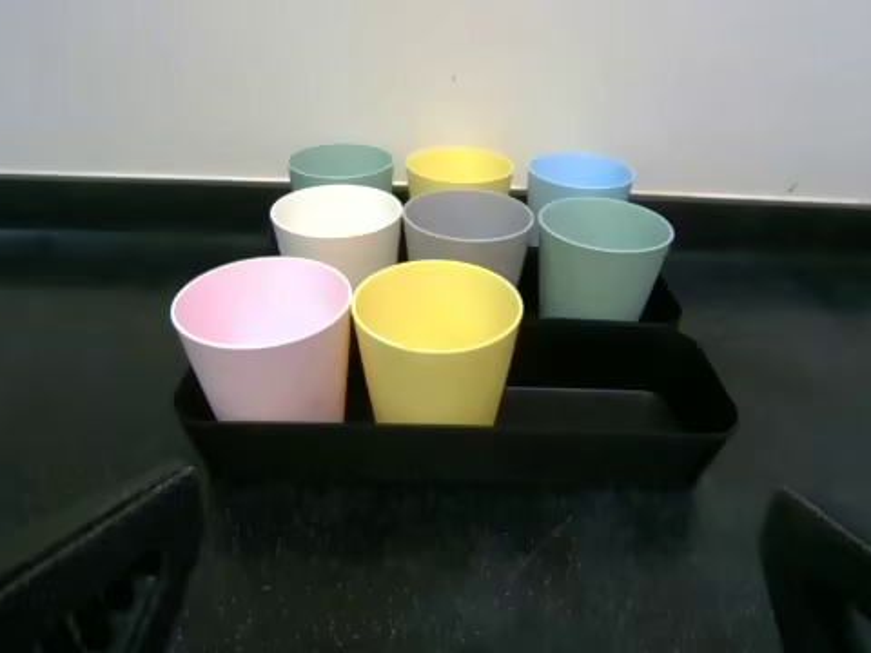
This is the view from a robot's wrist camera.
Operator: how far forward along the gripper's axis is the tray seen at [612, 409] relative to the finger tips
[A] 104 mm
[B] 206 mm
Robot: [B] 206 mm
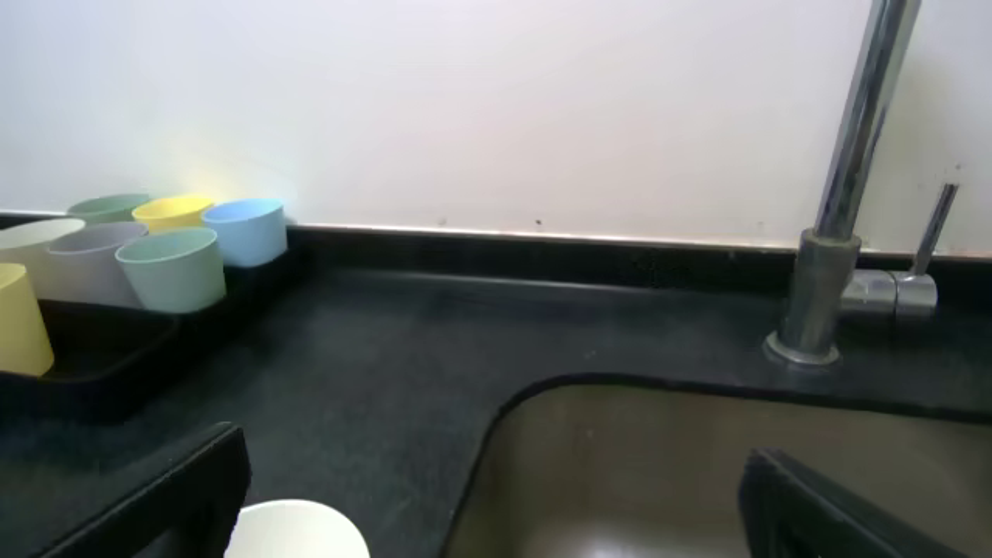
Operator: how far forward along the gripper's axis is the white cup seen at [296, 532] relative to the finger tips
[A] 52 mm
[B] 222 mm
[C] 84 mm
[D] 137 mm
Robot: [A] 52 mm
